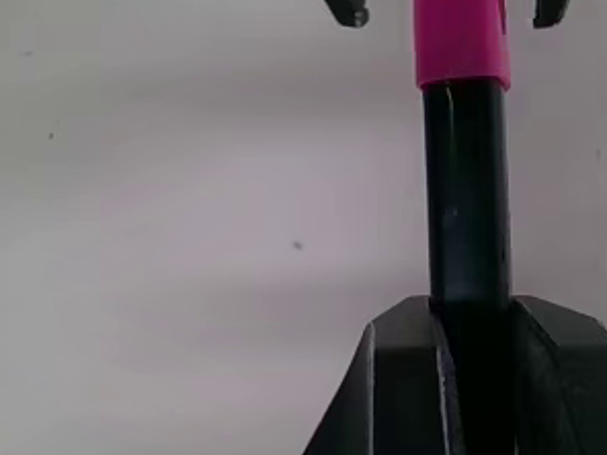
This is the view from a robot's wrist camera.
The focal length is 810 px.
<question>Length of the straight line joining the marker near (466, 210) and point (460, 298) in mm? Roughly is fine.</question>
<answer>About 10 mm.</answer>
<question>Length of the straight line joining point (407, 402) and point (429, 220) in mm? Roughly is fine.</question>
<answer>About 33 mm.</answer>
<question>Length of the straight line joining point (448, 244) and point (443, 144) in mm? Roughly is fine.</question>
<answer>About 12 mm.</answer>
